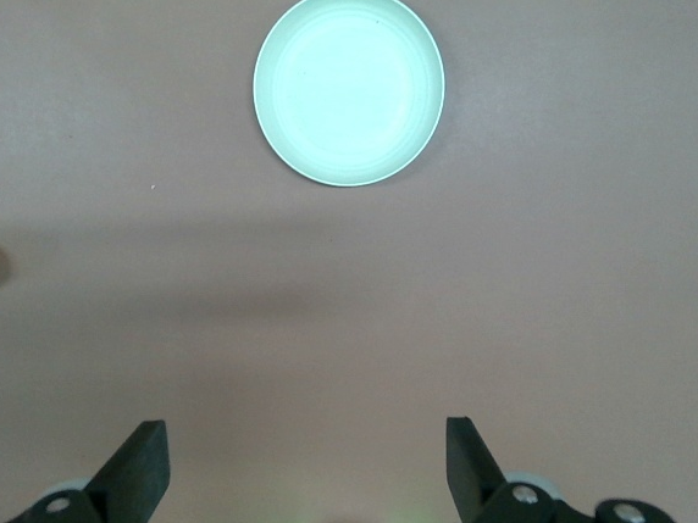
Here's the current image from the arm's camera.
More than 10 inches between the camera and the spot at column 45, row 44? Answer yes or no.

Yes

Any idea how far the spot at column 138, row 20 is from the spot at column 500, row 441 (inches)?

Just about 28.8 inches.

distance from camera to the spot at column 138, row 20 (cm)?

55.9 centimeters or so.

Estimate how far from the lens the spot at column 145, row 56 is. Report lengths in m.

Estimated at 0.568 meters.

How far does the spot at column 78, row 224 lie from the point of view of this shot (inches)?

Depth: 24.2 inches.

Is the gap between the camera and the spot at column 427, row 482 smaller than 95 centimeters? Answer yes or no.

Yes

